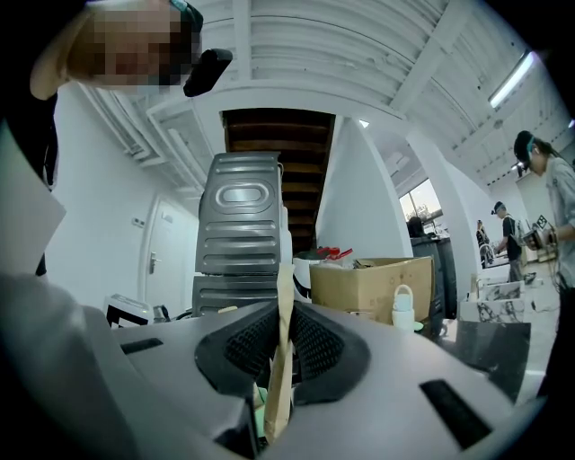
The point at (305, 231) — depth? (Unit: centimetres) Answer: 237.2 centimetres
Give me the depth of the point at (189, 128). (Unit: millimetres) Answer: 1183 millimetres
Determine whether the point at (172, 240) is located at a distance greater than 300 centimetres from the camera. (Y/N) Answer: N
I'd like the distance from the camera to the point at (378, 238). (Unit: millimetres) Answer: 982 millimetres
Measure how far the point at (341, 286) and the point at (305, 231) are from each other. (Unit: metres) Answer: 1.868 metres
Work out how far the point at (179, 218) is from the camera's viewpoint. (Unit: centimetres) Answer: 211.2 centimetres
